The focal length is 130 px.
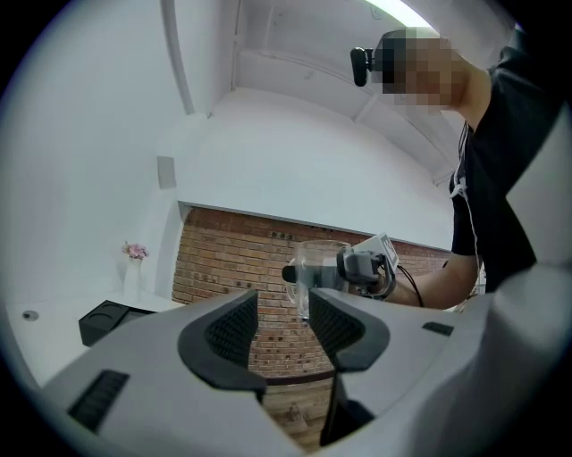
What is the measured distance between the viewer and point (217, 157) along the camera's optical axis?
3.091 ft

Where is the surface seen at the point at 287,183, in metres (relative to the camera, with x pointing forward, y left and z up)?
(1.027, -0.012, 0.347)

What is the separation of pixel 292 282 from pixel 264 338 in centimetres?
104.7

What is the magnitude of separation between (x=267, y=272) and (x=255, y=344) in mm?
587

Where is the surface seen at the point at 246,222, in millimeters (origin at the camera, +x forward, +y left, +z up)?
(1043, 313, 38)

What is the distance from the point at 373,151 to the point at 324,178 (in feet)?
3.354

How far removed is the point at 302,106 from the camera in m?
1.333

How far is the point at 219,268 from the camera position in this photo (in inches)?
36.22

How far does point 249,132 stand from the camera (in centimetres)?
106.2

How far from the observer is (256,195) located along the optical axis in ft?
3.110

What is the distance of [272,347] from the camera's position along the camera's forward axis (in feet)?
2.796

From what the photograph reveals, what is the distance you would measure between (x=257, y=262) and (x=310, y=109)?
1864mm

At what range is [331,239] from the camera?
1.174 meters

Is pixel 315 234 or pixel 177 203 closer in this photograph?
pixel 177 203

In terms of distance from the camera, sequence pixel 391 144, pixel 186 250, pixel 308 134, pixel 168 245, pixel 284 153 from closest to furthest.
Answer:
pixel 168 245, pixel 186 250, pixel 284 153, pixel 308 134, pixel 391 144

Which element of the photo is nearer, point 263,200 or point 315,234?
point 263,200

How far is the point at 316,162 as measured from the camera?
1149mm

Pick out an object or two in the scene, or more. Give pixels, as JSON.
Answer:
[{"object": "cup", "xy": [315, 272]}]
